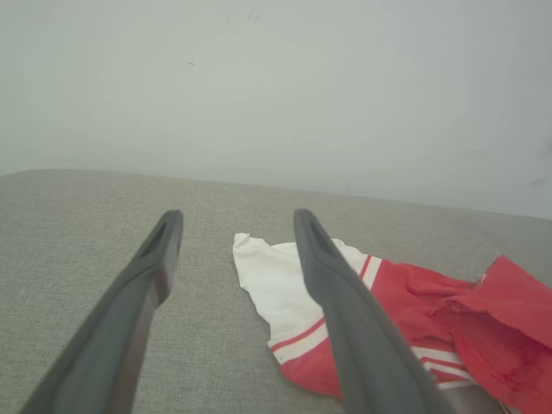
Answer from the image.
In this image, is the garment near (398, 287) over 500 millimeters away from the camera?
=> No
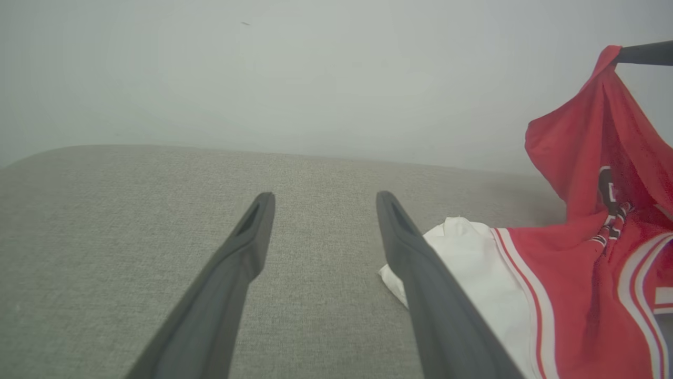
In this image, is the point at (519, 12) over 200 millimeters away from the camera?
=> Yes
